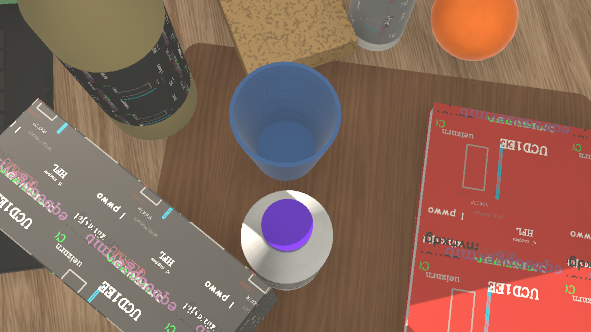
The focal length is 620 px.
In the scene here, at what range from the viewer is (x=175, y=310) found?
1.010 ft

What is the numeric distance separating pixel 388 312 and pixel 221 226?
15.5cm

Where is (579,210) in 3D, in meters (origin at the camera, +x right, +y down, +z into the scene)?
(0.242, 0.038, 0.508)

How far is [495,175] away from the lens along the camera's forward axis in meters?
0.515

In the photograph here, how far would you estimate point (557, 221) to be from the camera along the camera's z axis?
19.90 inches

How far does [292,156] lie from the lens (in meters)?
0.534

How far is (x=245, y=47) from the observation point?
0.529 m

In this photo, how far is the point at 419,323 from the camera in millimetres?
485

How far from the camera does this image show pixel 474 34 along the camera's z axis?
0.505 metres

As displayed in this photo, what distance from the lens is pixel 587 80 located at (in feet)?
1.839

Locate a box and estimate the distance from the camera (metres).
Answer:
[116,244], 0.315 metres

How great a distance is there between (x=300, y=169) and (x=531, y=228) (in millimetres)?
204

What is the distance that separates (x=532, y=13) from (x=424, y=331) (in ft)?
1.050

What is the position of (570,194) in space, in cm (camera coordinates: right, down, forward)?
(23.6, 2.5, 51.1)
